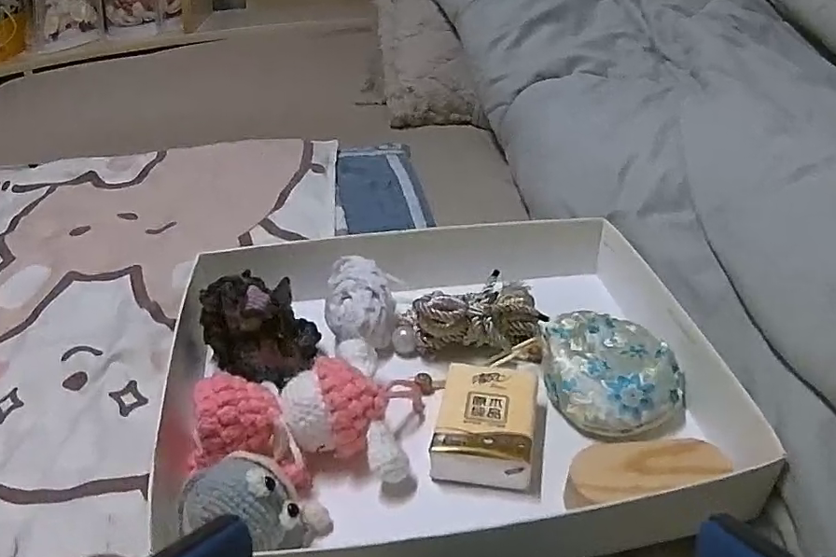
Q1. Someone told to hand over the right one of the floral pouch and the grey mouse, as seen in this photo, gives the floral pouch. Was that wrong?
A1. no

Q2. Splitting the image down the middle, would the left piece hold less or more of the white box at pixel x=694, y=366 than the right piece?
A2. less

Q3. If a plate must go to the right of both the grey mouse and the tissue pack in the image, which one must it go beside, the grey mouse or the tissue pack?
A3. the tissue pack

Q4. Would a gripper nudging the white box at pixel x=694, y=366 straight to the image's vertical midline push it left or right?
A4. left

Q5. Viewing this photo on a small screen that starts at the top and scrolls down, which of the floral pouch or the grey mouse comes into view first?
A5. the floral pouch

